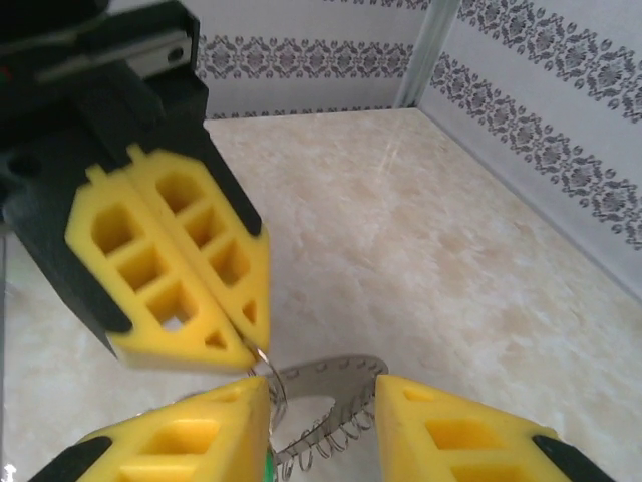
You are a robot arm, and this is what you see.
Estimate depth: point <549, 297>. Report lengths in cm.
roughly 51 cm

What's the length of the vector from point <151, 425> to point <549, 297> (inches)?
roughly 21 in

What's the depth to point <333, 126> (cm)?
roughly 70 cm

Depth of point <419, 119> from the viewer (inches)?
roughly 31 in

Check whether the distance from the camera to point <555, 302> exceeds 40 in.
no

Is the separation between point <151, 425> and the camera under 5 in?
yes

